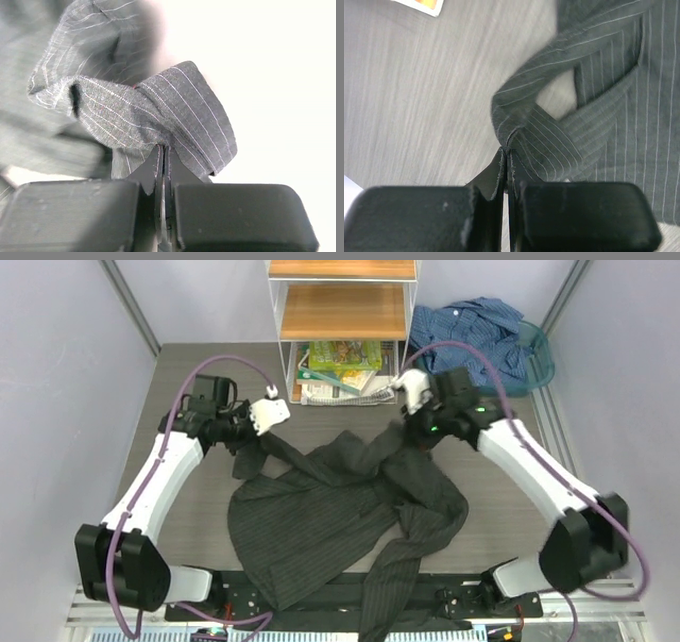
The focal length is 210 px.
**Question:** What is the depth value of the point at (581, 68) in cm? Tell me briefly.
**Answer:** The point at (581, 68) is at a depth of 25.3 cm.

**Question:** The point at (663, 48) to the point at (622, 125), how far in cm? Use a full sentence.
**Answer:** The point at (663, 48) and the point at (622, 125) sit about 9.5 cm from each other.

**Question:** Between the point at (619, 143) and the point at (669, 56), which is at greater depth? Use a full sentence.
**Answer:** Seen from the camera, of the point at (619, 143) and the point at (669, 56) the further one is the point at (619, 143).

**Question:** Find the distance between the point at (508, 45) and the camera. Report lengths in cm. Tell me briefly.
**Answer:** The point at (508, 45) sits 28.3 cm from the camera.

